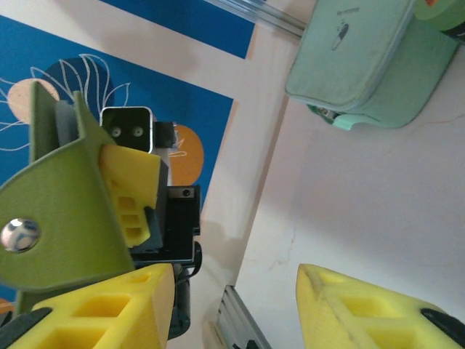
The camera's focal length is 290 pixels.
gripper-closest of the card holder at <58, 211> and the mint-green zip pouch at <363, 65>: the card holder
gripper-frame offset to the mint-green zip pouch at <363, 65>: right: 6.1 inches, up: 1.4 inches, forward: 11.7 inches
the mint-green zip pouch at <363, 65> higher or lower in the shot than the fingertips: higher
